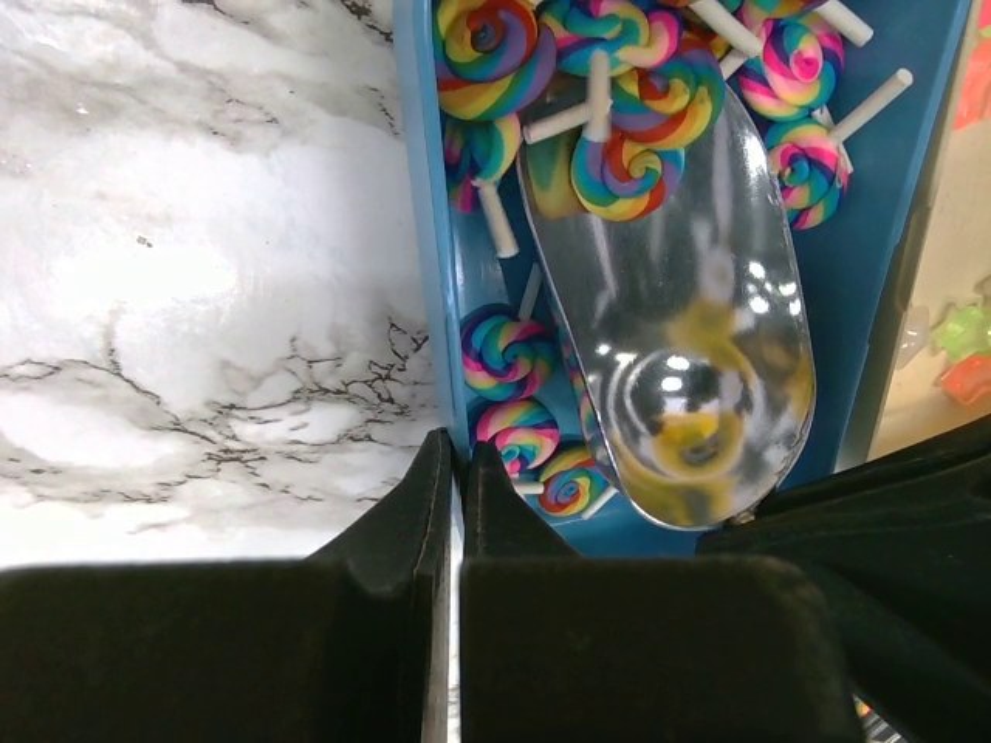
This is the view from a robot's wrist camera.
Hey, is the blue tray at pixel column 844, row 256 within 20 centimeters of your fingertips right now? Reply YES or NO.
YES
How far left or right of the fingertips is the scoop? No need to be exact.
right by 5 centimeters
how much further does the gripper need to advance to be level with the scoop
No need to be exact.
~2 centimeters
